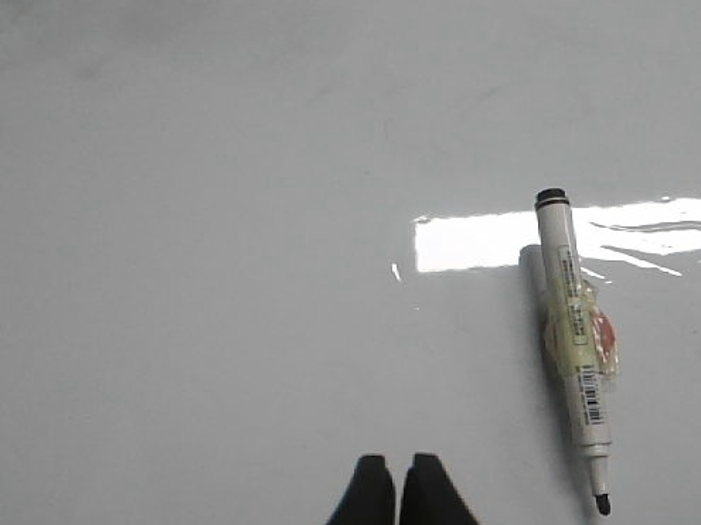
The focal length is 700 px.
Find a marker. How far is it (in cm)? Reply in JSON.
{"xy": [568, 331], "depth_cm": 28.2}
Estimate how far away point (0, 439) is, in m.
0.290
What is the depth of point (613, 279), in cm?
31.9
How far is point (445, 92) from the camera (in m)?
0.355
